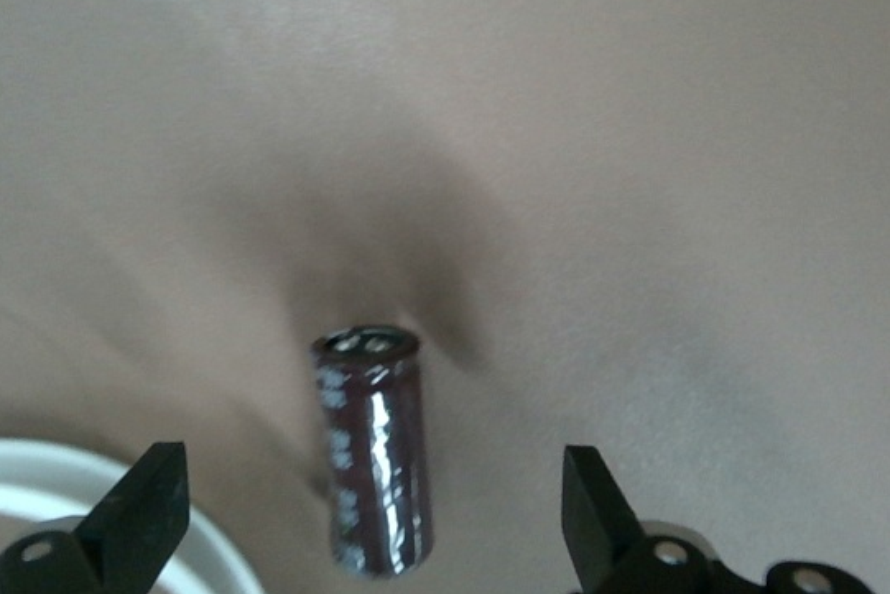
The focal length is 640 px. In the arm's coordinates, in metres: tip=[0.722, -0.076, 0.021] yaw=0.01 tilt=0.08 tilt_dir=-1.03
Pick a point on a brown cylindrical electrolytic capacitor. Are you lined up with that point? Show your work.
Brown cylindrical electrolytic capacitor: pixel (367, 371)
Going straight down, the gripper lands at: (374, 480)
Error right in the image ≈ -0.001 m
Error up in the image ≈ 0.030 m
Image right, in the arm's axes = (cos(yaw), sin(yaw)) = (cos(0.01), sin(0.01)) = (1.000, 0.010)
Image up, in the arm's axes = (-sin(yaw), cos(yaw)) = (-0.010, 1.000)
Move = error right × image right + error up × image up = -0.001 × (1.000, 0.010) + 0.030 × (-0.010, 1.000) = (-0.001, 0.030) m
Goal = tip + move = (0.722, -0.076) + (-0.001, 0.030) = (0.721, -0.046) m
Length of the move = √((-0.001)² + 0.030²) = 0.030 m
Lined up (within 0.02 m)? 0.030 ≥ 0.02, so no
